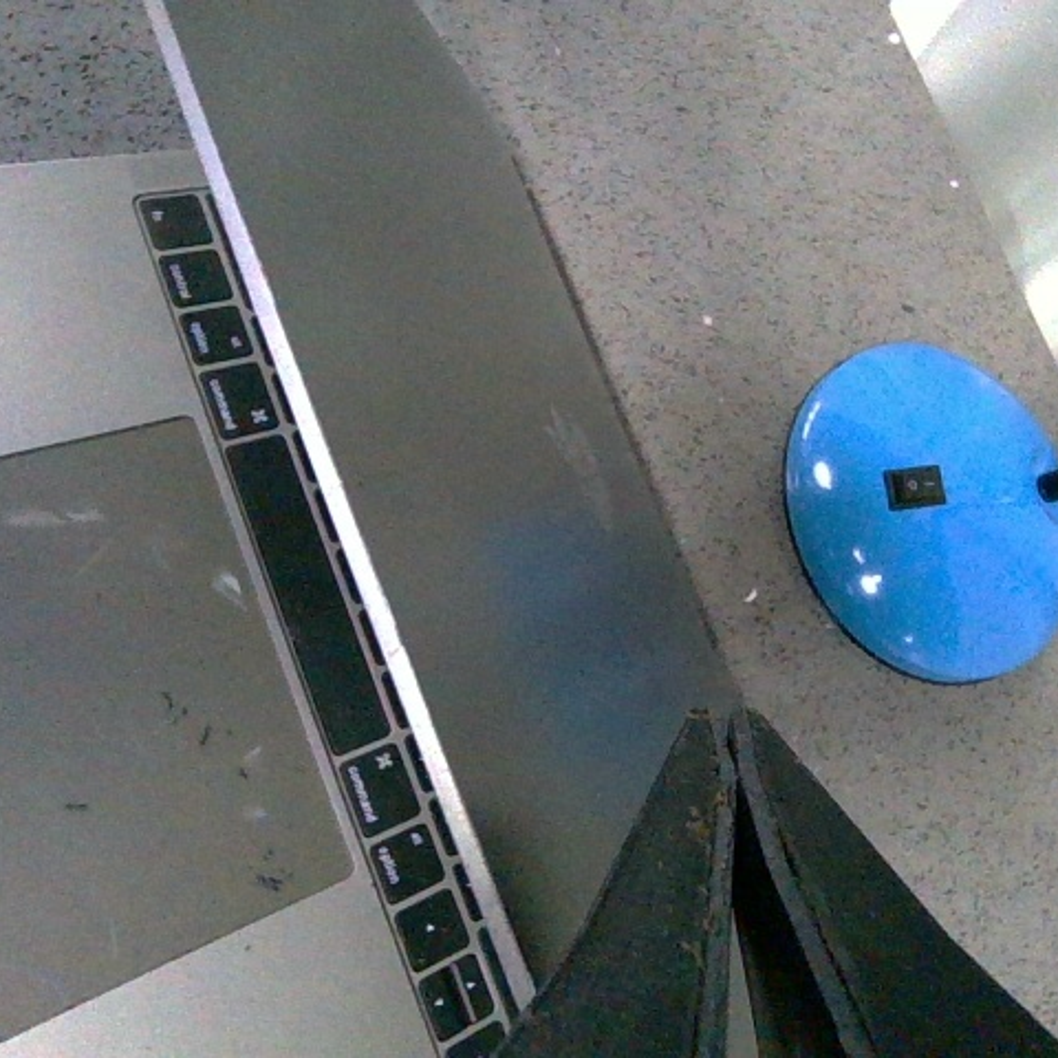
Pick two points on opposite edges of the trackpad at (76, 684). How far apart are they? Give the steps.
True span ≈ 13.4 cm
Opposite edges: (0, 460), (171, 958)
Span in pixels = √((171 − 0)² + (958 − 460)²) = 527 px
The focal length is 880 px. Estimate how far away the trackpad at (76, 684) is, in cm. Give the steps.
Distance = focal length × true span ÷ span in pixels = 880 × 13.4 ÷ 527 = 22.4 cm
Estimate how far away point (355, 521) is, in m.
0.103
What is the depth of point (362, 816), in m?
0.236
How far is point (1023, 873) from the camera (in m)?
0.327
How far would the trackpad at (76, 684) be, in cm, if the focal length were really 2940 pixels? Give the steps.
Distance = focal length × true span ÷ span in pixels = 2940 × 13.4 ÷ 527 = 74.8 cm
